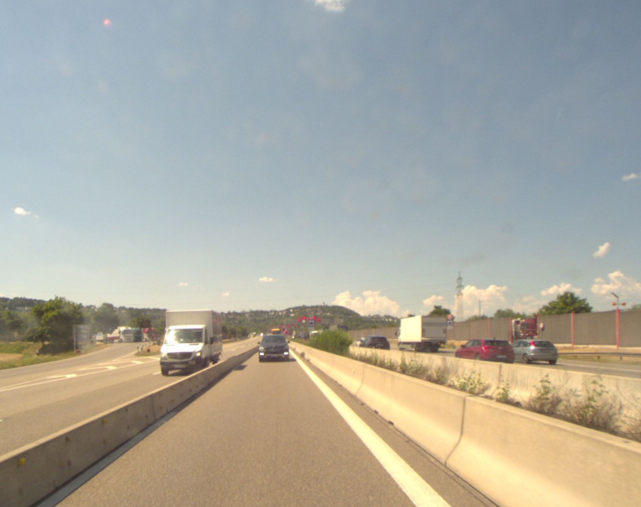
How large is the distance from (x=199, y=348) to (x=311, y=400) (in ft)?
31.1

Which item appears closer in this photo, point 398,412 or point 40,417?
point 398,412

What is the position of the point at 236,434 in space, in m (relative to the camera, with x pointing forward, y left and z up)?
(7.23, 1.45, -3.09)

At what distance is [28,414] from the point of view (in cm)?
977

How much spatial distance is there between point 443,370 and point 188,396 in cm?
756

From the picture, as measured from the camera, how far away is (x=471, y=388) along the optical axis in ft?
37.0

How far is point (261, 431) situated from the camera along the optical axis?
750 cm

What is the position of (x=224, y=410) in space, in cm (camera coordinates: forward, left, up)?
(986, 225, -361)

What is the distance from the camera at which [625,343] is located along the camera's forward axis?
40644 millimetres

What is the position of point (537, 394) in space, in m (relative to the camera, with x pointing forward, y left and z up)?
(8.84, -4.18, -2.75)

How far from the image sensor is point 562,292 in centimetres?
7165

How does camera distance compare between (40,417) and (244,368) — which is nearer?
(40,417)

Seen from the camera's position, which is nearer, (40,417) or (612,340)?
(40,417)

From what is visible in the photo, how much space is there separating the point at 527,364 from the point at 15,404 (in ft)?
70.6

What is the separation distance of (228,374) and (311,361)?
7400mm

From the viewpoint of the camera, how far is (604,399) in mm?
7114

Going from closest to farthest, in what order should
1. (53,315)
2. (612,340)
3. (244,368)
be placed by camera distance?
1. (244,368)
2. (612,340)
3. (53,315)

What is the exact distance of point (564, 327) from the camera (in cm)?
4890

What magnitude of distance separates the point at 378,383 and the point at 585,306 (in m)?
72.2

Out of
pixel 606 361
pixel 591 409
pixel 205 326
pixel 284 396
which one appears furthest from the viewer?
pixel 606 361

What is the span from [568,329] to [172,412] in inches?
1914

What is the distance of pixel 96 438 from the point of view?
5209 millimetres

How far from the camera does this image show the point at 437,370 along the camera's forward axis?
45.8 ft
